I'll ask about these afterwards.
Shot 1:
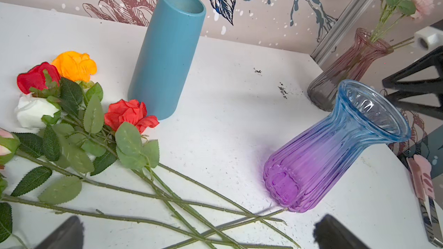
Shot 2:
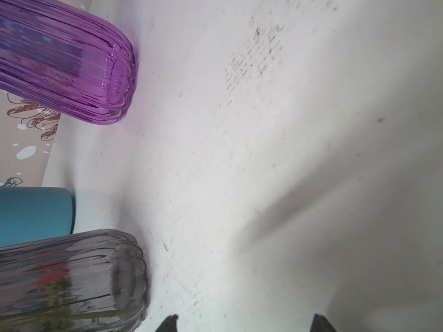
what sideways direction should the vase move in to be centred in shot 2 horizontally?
right

